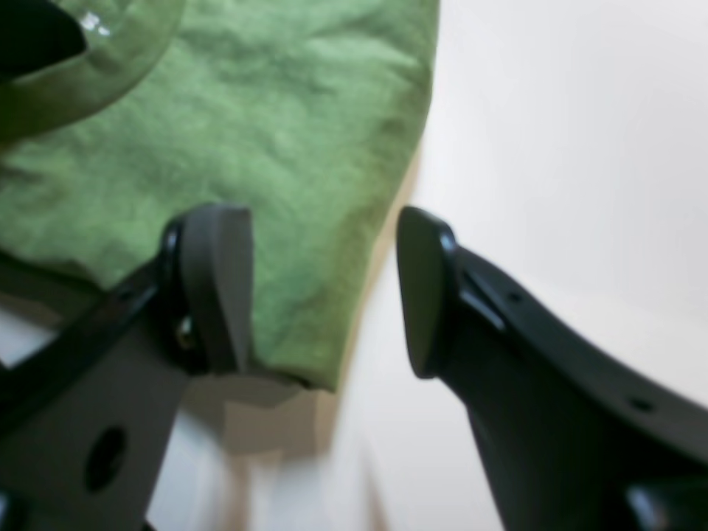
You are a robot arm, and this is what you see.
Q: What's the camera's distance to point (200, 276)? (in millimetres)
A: 78
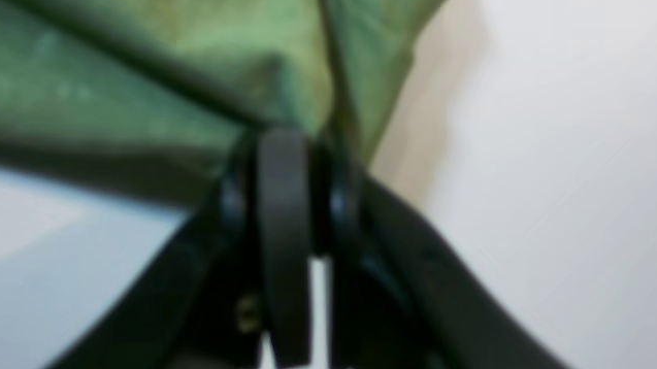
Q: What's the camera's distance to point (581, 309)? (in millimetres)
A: 165
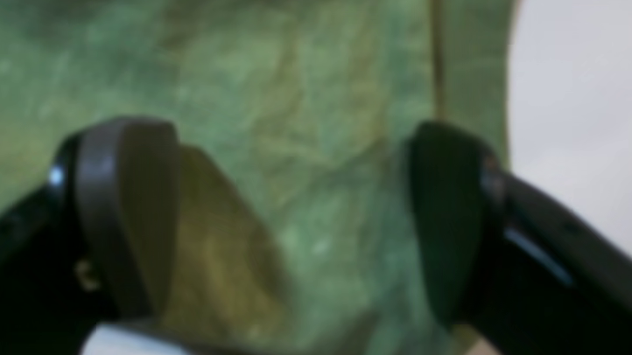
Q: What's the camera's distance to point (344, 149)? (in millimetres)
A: 103
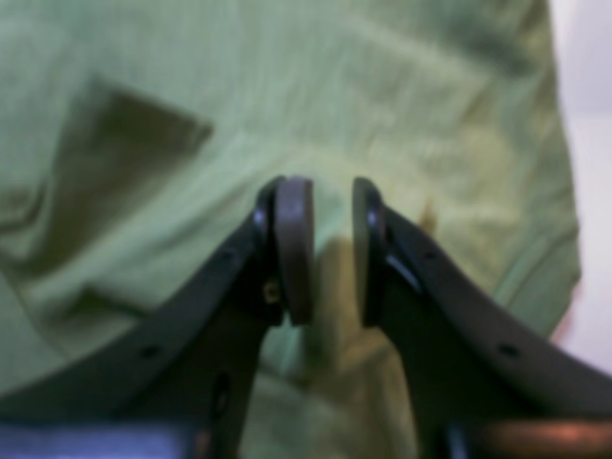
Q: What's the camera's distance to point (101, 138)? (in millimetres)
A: 154
